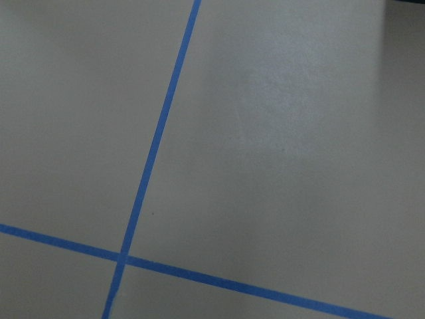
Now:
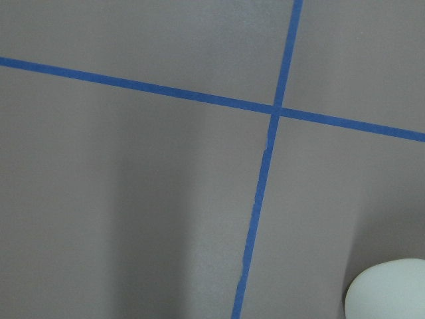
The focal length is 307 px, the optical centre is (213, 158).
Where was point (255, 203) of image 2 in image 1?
out of view
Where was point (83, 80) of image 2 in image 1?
[273, 301]
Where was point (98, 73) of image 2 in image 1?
[289, 293]
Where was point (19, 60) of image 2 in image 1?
[204, 274]
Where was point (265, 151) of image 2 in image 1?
out of view
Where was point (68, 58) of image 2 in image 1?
[256, 274]
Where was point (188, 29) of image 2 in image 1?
[385, 250]
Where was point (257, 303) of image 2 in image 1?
out of view
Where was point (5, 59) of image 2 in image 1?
[189, 272]
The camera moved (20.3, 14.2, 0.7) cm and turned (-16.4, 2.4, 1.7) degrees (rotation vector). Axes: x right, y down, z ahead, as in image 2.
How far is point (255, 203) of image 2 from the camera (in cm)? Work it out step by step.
Same point in image 1: out of view, so can't triangulate
Depth ~ 35.6 cm
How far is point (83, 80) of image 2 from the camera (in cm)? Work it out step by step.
Same point in image 1: (273, 301)
Lens distortion: small
With the camera's turn undone = (273, 301) rotated by (16.4, -2.4, -1.7) degrees = (258, 202)
Disparity in x = 258 - 83 = 175 px
Pixels from centre = 258 - 213 = 45 px
Depth = (focal length * move right - pixels from centre * move ahead) / disparity = (307 * 20.3 - 45 * 0.7) / 175 = (6232.1 - 31.5) / 175 = 6200.6 / 175 = 35.4 cm
